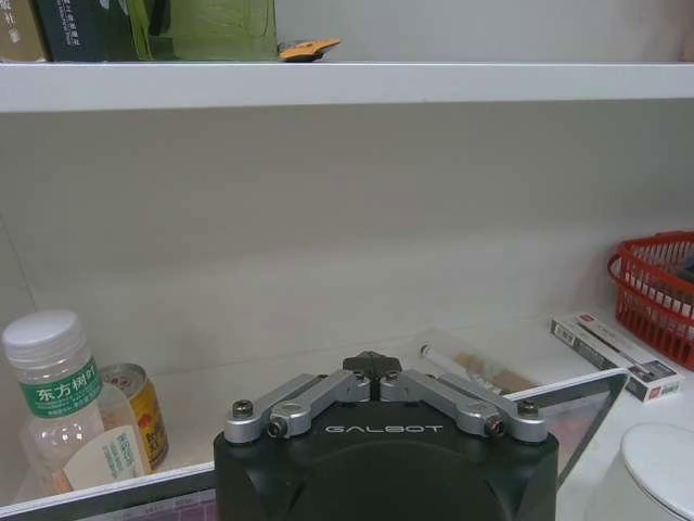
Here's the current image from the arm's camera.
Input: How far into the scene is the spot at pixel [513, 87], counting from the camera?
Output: Approximately 0.220 metres.
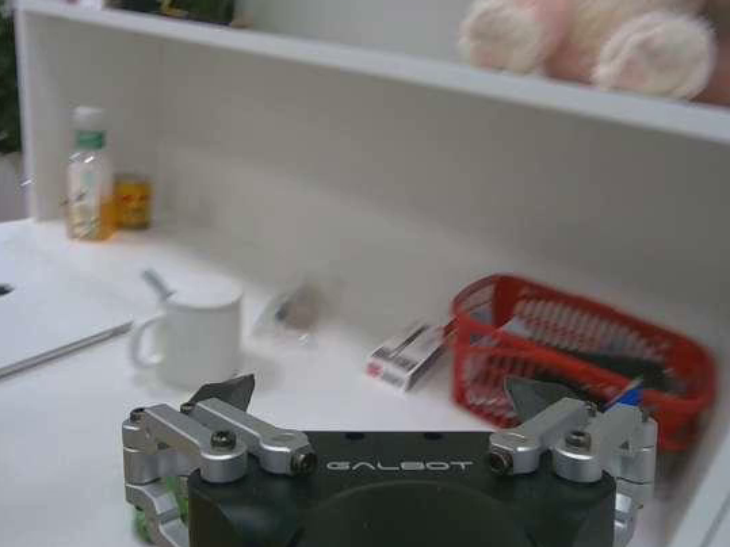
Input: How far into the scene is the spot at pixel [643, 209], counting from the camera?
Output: Approximately 0.595 metres.
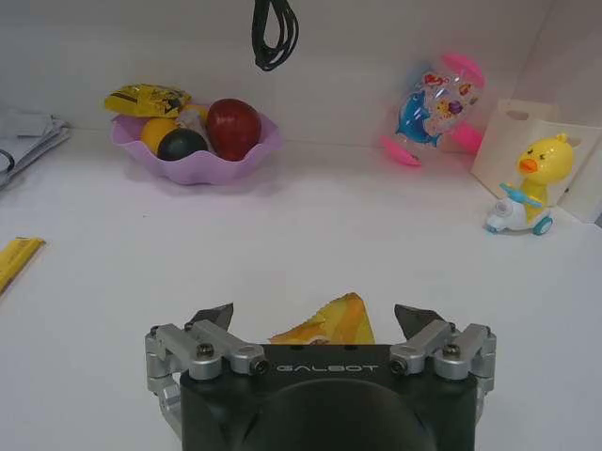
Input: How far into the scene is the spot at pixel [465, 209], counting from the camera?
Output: Approximately 0.503 metres.
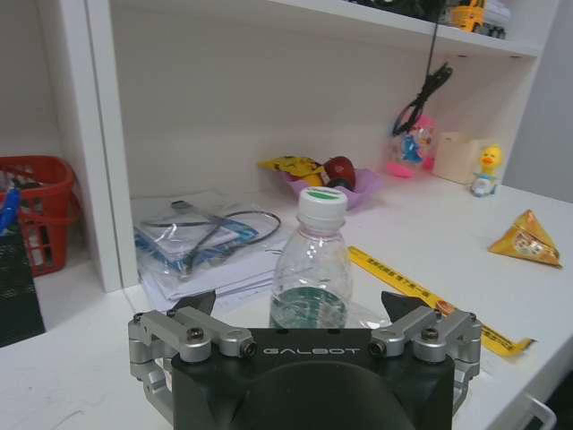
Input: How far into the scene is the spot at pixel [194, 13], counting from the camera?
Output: Approximately 0.545 metres.
